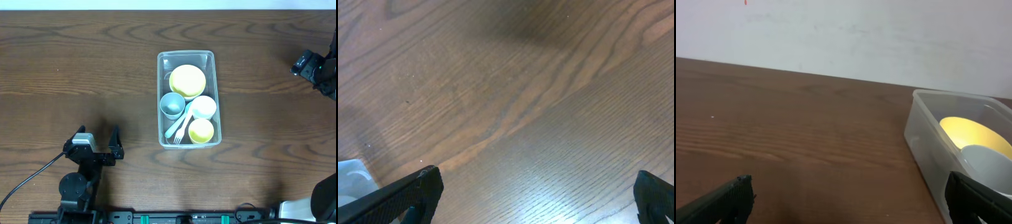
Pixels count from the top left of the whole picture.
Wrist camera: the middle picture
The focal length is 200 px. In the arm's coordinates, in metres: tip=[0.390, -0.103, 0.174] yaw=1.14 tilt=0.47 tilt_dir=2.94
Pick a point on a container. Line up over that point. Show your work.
Container: pixel (350, 174)
Where the gripper would land: (551, 140)
Error right in the image ~ -0.309 m
Error up in the image ~ -0.057 m
Image right, in the arm's axes = (cos(yaw), sin(yaw)) = (cos(1.14), sin(1.14)) = (0.418, 0.909)
Image up, in the arm's axes = (-sin(yaw), cos(yaw)) = (-0.909, 0.418)
Move = error right * image right + error up * image up = -0.309 * (0.418, 0.909) + (-0.057) * (-0.909, 0.418) = (-0.077, -0.305) m
New position = tip + move = (0.390, -0.103) + (-0.077, -0.305) = (0.313, -0.408) m
Length of the move = sqrt((-0.077)**2 + (-0.305)**2) = 0.315 m
Already lined up (within 0.02 m)? 0.315 >= 0.02, so no
